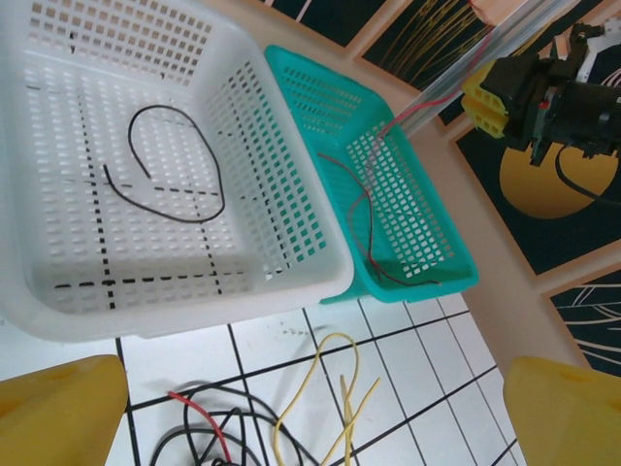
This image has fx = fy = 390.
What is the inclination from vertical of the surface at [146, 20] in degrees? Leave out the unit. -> 11
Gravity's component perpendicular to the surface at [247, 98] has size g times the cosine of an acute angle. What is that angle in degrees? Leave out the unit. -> 74
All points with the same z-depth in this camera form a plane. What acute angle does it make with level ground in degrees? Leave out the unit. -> 53
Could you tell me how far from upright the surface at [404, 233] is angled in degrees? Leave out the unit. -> 13
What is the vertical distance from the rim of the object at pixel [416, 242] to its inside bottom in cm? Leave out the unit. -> 10.1
